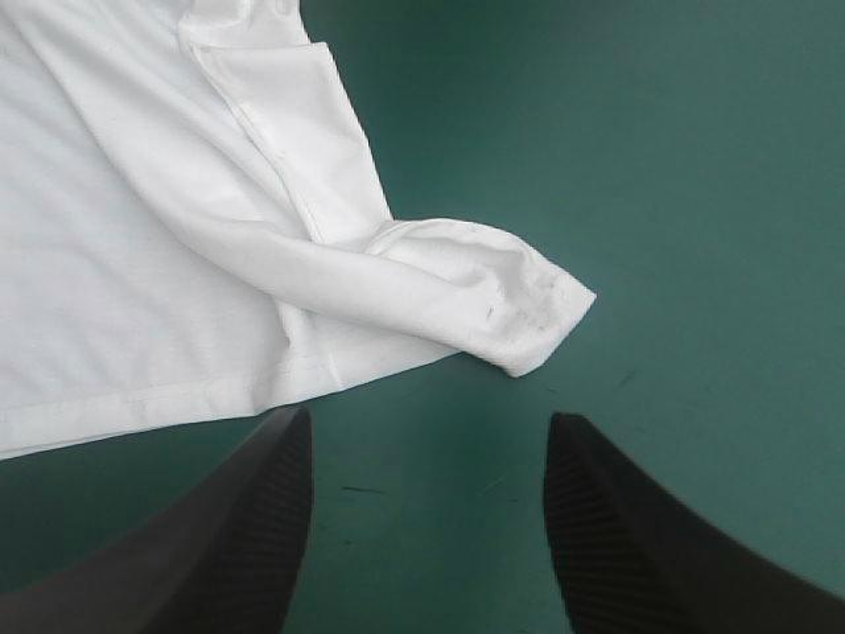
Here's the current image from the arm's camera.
gripper tip distance to the cloth at (209, 260) = 0.25 m
